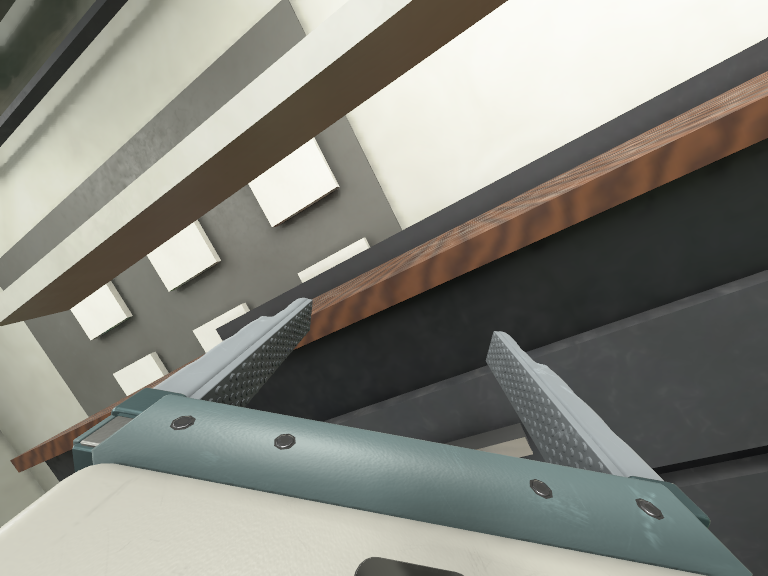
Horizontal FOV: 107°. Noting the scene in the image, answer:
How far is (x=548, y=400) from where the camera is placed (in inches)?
4.89

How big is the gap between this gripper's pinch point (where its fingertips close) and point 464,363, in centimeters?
30.4

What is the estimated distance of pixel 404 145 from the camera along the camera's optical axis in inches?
44.41

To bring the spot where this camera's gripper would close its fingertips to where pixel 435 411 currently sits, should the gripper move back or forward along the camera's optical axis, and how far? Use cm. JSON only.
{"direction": "forward", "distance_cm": 26.6}

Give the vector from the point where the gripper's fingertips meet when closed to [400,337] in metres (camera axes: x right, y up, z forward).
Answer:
(0.016, -0.053, 0.277)

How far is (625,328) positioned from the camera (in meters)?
0.384

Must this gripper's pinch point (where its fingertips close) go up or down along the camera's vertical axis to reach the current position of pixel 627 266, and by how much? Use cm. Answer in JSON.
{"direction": "up", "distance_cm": 6.0}

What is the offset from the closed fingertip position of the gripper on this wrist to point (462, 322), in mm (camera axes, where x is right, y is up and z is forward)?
(113, -24, 249)

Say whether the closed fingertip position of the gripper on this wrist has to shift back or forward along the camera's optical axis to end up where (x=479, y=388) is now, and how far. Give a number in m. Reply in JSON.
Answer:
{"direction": "forward", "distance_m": 0.241}

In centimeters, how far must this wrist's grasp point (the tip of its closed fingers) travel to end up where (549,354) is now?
31.4

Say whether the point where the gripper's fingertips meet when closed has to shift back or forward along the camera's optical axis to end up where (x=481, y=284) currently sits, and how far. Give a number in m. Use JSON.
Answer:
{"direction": "forward", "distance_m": 0.229}

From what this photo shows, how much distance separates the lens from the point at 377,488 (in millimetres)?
58

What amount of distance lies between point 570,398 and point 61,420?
3.108 metres

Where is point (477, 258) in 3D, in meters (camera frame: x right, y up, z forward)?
(0.127, 0.040, 0.390)

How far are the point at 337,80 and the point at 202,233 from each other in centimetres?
120.2

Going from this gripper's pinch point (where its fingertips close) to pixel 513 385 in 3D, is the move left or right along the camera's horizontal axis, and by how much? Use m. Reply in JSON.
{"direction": "right", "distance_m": 0.060}

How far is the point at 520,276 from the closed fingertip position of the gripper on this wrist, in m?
0.290

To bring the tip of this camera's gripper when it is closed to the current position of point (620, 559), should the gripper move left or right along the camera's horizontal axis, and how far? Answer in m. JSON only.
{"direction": "right", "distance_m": 0.032}

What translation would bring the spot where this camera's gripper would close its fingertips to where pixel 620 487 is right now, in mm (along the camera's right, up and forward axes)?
(45, -17, -138)

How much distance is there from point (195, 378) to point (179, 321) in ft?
5.861
